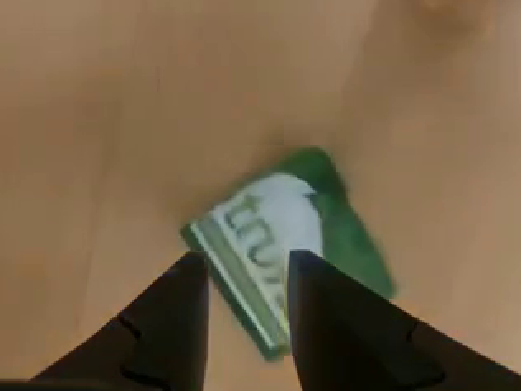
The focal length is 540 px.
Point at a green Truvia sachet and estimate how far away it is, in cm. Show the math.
Location: (286, 213)
Edges: (222, 293), (357, 216)
Span in the image = sqrt((357 - 222)^2 + (293 - 216)^2) = 155 px
Real span ≈ 3.7 cm
Distance from the camera = focal length * real span / span in the image = 540 * 3.7 / 155 = 12.9 cm
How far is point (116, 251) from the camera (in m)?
0.129
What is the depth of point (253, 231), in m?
0.124
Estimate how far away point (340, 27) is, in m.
0.114
